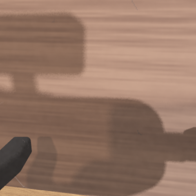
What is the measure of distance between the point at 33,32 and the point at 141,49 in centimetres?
6.8

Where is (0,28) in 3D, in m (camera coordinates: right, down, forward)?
(-0.063, -0.045, 0.143)

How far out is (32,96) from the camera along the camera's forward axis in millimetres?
142

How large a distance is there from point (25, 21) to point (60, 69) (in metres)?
0.038

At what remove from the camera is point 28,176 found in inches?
5.77

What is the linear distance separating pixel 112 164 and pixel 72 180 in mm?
28

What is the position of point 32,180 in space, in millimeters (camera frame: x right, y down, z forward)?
(-44, 54, 146)

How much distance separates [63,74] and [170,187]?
95mm

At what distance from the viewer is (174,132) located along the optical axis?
0.132 metres

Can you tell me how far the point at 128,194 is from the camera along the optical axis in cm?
13.8

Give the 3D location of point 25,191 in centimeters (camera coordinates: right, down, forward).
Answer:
(-38.5, 49.4, 117.7)

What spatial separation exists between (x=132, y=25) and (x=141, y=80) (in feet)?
0.108

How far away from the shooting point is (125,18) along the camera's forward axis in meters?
0.131

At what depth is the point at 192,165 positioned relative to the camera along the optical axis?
0.131 m

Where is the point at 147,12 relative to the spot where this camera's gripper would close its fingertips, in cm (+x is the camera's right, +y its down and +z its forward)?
(1.7, -7.5, 1.3)

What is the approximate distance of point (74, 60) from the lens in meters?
0.137

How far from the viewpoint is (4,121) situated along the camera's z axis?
14.6 centimetres

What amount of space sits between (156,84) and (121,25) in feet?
0.136

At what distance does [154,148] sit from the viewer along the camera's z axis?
134mm
